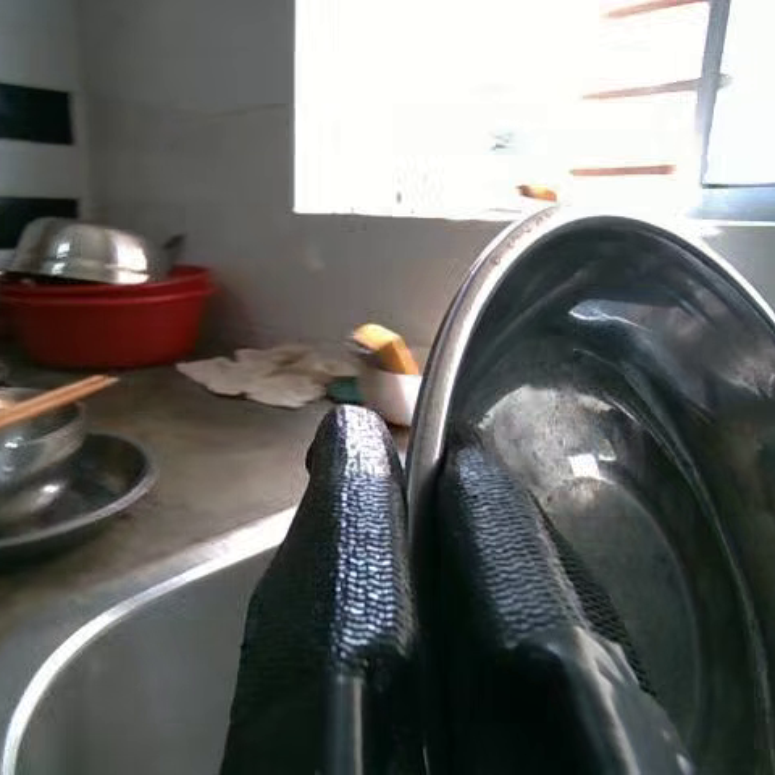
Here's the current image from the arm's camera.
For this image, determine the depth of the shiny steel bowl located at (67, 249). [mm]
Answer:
Depth: 791 millimetres.
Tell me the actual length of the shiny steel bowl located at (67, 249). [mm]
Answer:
183 millimetres.
